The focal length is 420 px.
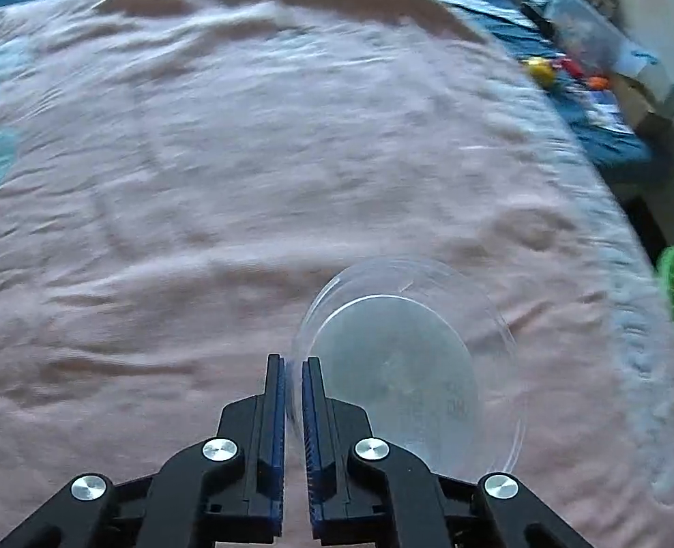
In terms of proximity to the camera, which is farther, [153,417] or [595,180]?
[595,180]

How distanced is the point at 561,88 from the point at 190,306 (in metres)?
1.360

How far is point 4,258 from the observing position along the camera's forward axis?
0.505ft

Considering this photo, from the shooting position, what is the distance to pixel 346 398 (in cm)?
13.3

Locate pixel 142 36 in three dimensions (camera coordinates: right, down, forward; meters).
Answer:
(-0.142, -0.180, 0.255)

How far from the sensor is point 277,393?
0.105 m

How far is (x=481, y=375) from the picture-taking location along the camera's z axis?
0.191 m

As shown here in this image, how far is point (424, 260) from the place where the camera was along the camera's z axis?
21.3 cm

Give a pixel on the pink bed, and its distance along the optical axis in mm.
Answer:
(166, 181), 197 mm

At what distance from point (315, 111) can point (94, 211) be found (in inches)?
5.78

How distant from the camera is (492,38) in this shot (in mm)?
400

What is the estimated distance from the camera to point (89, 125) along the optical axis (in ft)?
0.665

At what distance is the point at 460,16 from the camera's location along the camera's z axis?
383mm

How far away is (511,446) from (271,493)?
0.145 m

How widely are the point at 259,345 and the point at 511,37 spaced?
1.491m

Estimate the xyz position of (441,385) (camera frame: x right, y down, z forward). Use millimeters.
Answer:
(38, 40, 144)

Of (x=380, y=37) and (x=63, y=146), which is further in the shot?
(x=380, y=37)

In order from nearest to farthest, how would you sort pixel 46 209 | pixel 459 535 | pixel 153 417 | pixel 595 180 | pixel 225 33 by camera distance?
pixel 459 535 < pixel 153 417 < pixel 46 209 < pixel 225 33 < pixel 595 180
